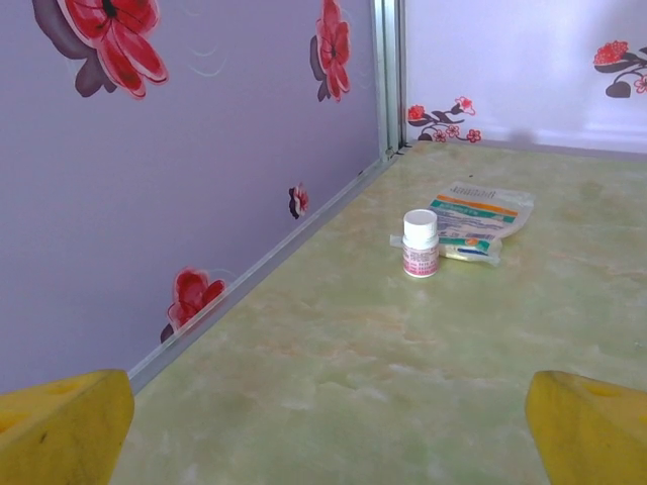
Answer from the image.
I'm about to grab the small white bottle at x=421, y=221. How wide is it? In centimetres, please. around 2.7 centimetres
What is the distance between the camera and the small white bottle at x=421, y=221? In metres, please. around 0.305 metres
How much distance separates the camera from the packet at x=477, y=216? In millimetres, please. around 382 millimetres
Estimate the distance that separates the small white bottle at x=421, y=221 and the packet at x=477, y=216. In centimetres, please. around 10.6 centimetres
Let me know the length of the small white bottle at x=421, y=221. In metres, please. around 0.055 metres
